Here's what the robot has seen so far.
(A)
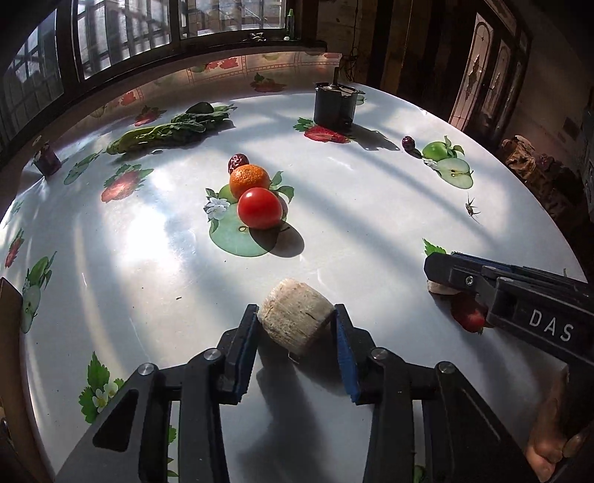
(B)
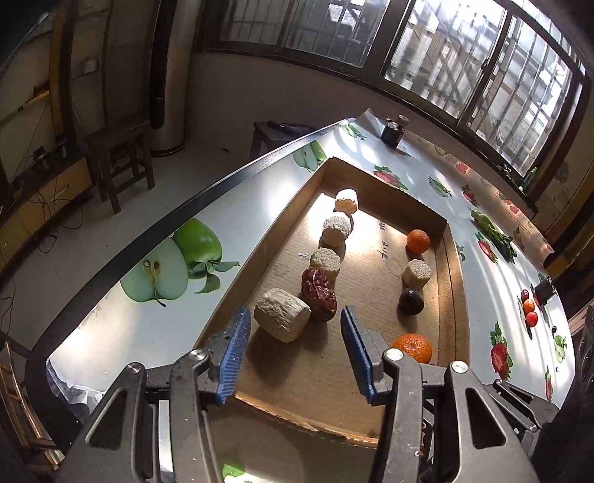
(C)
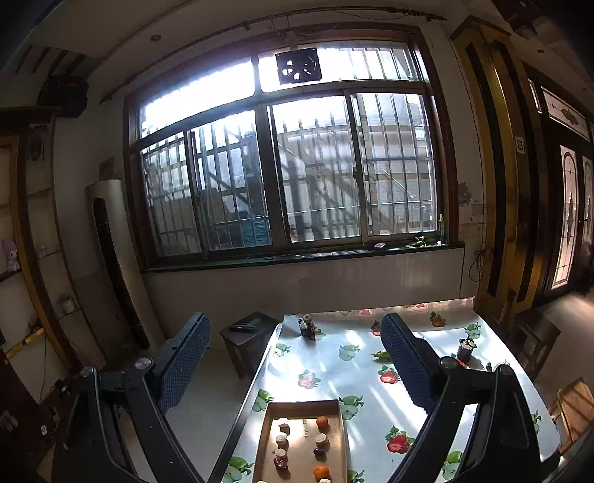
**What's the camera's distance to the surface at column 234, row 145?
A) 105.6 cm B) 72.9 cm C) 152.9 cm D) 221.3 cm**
C

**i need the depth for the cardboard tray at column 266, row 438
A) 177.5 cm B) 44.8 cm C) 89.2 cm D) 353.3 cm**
B

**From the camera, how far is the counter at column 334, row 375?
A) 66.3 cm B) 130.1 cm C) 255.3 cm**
A

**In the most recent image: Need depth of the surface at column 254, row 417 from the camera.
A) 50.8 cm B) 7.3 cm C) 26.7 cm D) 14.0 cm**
A

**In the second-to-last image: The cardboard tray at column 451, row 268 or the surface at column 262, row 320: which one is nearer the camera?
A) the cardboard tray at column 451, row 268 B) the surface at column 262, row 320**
B

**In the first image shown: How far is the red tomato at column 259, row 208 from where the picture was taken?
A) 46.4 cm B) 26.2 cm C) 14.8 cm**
C

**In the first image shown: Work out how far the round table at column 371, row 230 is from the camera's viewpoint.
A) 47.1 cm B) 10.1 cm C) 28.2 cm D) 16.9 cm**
D

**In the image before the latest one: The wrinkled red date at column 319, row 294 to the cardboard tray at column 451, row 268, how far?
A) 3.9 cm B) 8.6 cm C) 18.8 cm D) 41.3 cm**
C

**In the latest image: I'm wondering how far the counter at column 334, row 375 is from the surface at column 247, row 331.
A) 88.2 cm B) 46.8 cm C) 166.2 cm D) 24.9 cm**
A

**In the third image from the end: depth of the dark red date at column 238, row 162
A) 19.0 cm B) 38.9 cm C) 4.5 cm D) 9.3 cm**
A

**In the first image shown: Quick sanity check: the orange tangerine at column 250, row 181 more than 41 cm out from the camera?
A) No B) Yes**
A

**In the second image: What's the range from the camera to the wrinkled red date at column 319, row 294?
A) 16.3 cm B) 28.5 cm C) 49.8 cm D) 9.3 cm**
A

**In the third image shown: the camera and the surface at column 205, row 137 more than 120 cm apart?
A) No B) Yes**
B

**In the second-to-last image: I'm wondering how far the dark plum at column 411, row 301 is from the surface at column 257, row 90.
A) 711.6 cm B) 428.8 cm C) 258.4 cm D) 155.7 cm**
D

